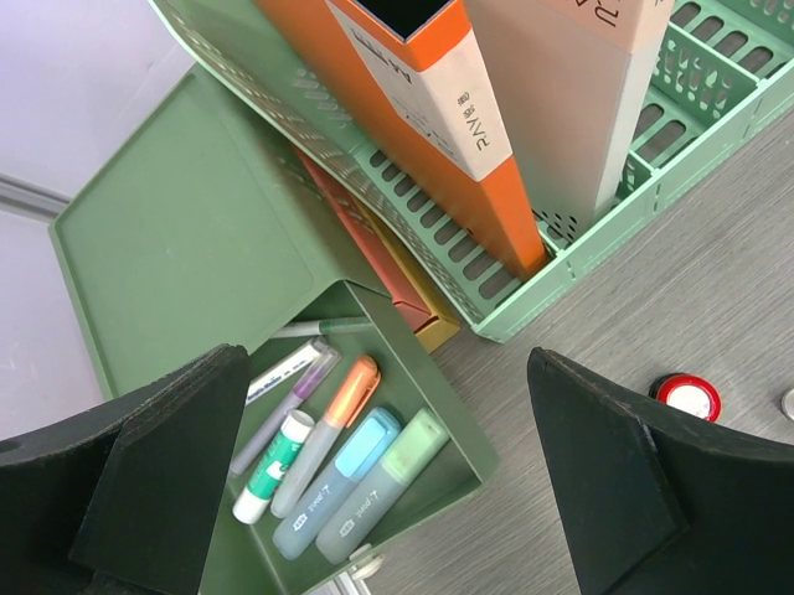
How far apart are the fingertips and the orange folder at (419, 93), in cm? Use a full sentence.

Right now, the orange folder at (419, 93) is 9.5 centimetres from the gripper tips.

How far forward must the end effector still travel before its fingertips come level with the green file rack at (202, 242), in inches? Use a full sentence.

The green file rack at (202, 242) lies ahead of the gripper tips, along the gripper axis, by 5.5 inches.

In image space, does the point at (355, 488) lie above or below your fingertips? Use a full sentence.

In the photo, the point at (355, 488) is below the fingertips.

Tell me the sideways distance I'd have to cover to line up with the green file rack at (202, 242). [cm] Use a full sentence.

In the left-right direction, the green file rack at (202, 242) is displaced from the claw by 11.7 centimetres to the left.

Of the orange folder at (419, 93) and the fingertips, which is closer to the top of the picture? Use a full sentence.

The orange folder at (419, 93) is closer to the top edge than the fingertips.

